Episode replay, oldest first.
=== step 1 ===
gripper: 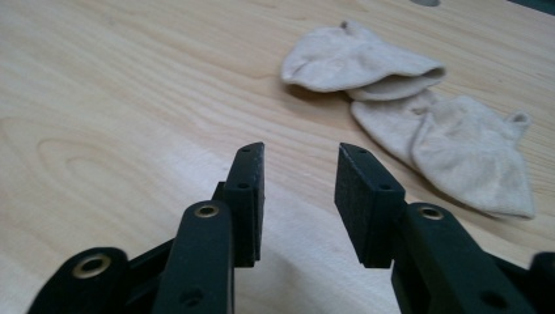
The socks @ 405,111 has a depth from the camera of 194 mm.
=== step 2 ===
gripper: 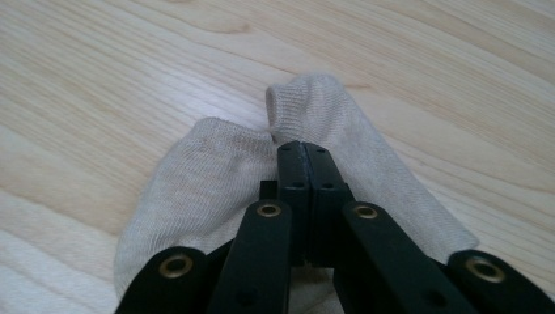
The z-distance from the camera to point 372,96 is 134 mm.
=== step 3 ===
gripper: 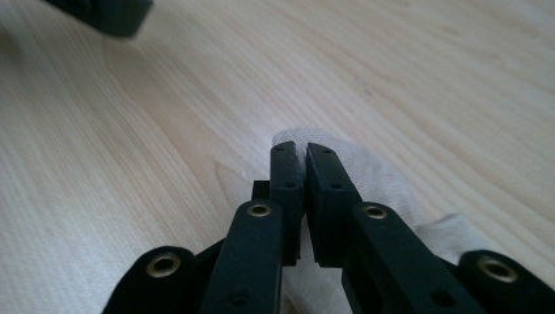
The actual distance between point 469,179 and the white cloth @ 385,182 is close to 53 mm.
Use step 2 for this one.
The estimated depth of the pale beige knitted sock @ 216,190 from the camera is 94 mm.
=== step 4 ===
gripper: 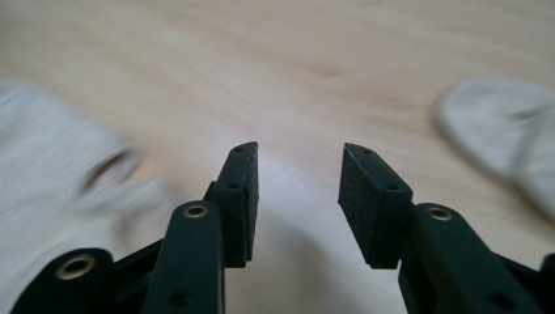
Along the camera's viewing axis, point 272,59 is 238 mm out.
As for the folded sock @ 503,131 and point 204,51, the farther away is point 204,51.
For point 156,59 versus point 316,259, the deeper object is point 156,59.
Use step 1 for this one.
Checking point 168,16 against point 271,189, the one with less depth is point 271,189.
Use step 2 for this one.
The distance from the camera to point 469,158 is 129 mm.
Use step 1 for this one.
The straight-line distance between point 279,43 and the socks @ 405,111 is 116 mm.
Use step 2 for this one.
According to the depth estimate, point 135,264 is 84 mm from the camera.
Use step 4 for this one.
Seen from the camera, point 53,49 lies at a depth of 240 mm.
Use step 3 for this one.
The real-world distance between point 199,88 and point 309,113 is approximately 68 mm.
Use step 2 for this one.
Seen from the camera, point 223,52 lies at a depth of 134 mm.
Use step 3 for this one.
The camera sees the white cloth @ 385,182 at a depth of 143 mm.
